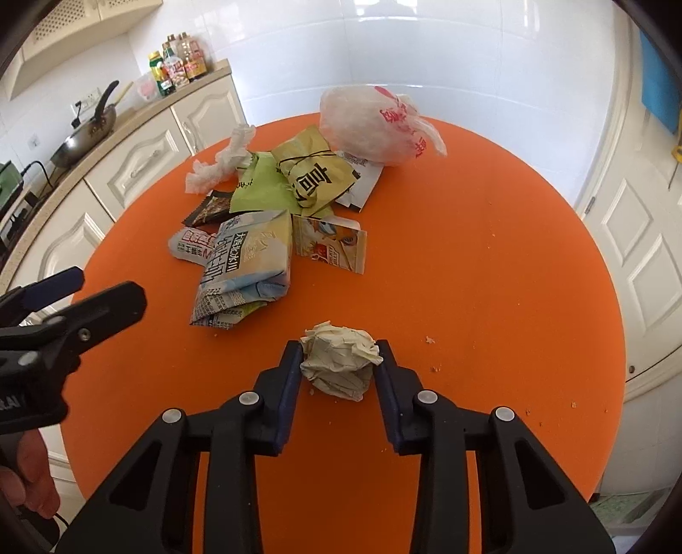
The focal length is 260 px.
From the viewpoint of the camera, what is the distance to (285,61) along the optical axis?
2.648 feet

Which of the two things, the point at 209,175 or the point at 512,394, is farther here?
the point at 209,175

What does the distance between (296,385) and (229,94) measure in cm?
129.3

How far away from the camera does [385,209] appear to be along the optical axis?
19.8 cm

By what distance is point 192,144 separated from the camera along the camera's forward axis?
0.799 metres

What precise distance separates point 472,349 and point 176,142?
102.4 centimetres

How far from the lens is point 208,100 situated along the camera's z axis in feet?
2.619

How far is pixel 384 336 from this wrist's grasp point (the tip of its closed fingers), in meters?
0.029

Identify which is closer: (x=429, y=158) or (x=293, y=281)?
(x=293, y=281)

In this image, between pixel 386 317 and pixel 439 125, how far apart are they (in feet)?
0.955

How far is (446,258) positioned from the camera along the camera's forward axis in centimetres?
16.4

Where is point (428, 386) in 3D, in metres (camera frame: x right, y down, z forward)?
(0.048, 0.054, 0.120)

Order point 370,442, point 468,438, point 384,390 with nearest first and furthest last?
point 468,438 < point 384,390 < point 370,442

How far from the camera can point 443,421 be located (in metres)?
0.065

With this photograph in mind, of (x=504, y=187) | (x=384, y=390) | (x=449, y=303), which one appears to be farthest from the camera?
(x=504, y=187)

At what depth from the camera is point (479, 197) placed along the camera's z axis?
19.6 centimetres

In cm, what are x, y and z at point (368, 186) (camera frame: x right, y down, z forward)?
(2.7, -7.7, 20.3)

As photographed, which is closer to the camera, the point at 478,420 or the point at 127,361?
the point at 478,420

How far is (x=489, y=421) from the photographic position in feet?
0.214

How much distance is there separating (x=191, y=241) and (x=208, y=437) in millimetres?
172

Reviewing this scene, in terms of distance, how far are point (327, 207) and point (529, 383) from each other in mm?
185

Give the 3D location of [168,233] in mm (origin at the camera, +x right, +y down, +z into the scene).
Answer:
(-171, -48, 230)

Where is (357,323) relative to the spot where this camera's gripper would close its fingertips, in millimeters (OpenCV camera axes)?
(12, -12, 17)

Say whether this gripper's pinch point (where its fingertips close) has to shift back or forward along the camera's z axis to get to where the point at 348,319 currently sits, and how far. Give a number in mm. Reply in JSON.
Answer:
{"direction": "forward", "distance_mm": 20}

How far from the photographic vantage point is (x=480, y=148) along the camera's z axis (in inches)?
9.65

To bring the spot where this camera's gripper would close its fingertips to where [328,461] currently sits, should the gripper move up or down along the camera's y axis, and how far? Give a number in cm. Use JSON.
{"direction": "down", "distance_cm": 5.1}

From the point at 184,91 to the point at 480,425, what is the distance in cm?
113.0
